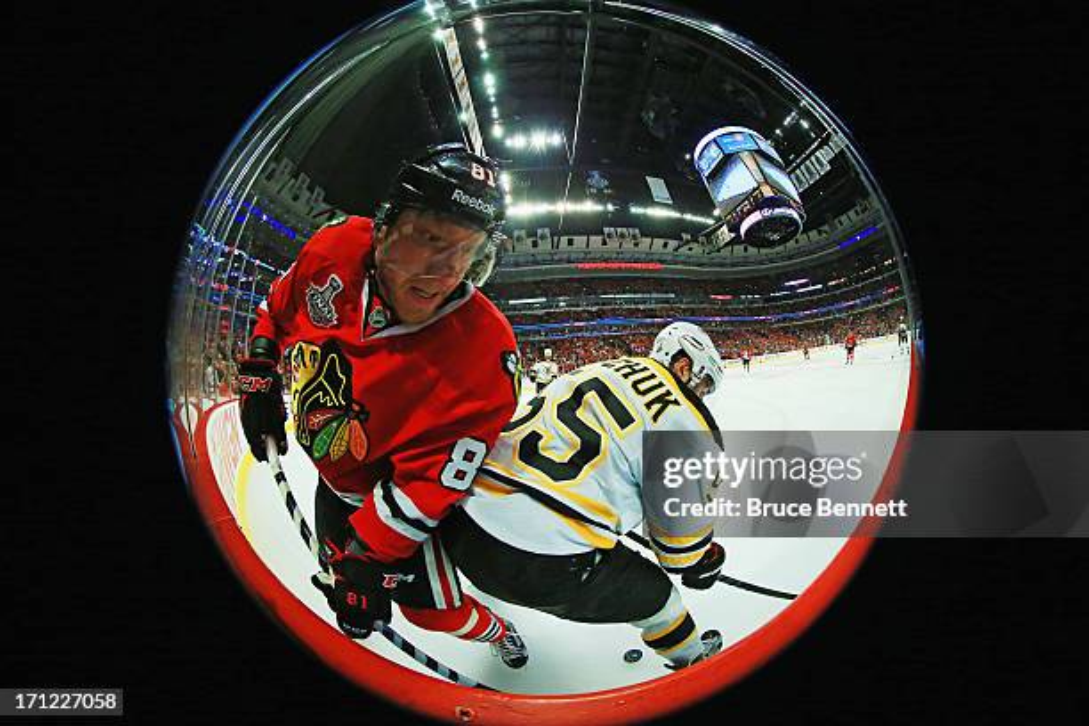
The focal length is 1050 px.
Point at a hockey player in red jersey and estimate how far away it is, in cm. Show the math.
Location: (395, 390)
Endpoints: (385, 621), (406, 162)
Size in pixels = sqrt((406 - 385)^2 + (621 - 162)^2) = 459 px
True size ≈ 133.3 cm
Distance = focal length * true size / size in pixels = 1050 * 133.3 / 459 = 304.9 cm
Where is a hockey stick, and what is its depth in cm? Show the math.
Location: (326, 577)
Endpoints: (266, 436), (484, 689)
Size in pixels = sqrt((484 - 266)^2 + (689 - 436)^2) = 334 px
True size ≈ 106.3 cm
Distance = focal length * true size / size in pixels = 1050 * 106.3 / 334 = 334.2 cm
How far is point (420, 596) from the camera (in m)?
3.18
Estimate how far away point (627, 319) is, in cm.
300.1
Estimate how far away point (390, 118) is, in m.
3.09
